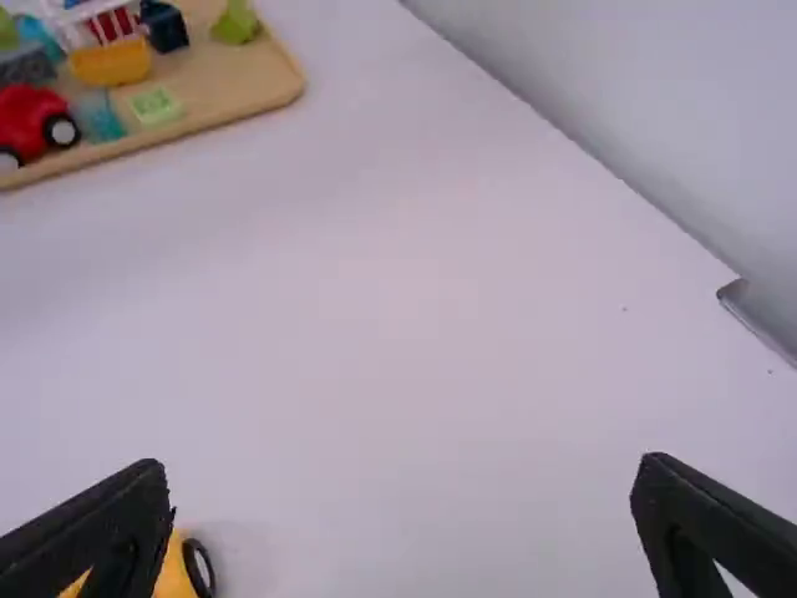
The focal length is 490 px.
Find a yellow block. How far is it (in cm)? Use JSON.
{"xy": [120, 62], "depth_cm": 42.3}
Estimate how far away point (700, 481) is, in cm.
7.7
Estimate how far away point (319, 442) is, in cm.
25.7
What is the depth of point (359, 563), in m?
0.225
